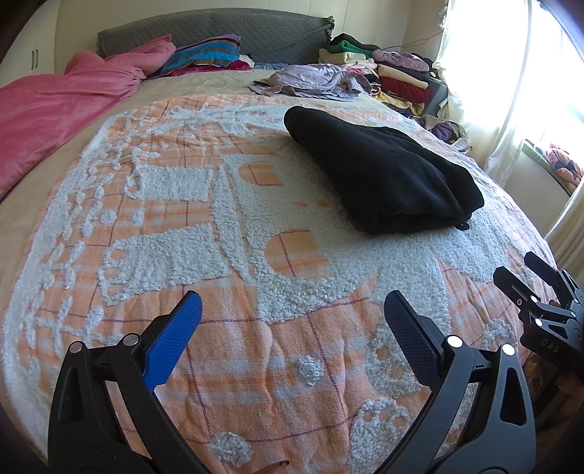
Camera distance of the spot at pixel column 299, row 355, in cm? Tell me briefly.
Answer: Somewhere near 11.7 cm.
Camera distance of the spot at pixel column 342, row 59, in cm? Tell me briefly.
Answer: Somewhere near 131.4 cm.
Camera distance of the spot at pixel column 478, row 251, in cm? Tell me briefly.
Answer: Somewhere near 20.6 cm.
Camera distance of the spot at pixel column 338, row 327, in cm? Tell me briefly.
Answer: Somewhere near 13.2 cm.
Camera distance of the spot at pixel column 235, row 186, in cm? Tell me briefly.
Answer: Somewhere near 23.1 cm.
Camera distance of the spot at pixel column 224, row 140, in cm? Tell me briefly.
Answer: Somewhere near 31.1 cm.
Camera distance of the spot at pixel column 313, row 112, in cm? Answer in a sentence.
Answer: The spot at pixel column 313, row 112 sits about 27.7 cm away.
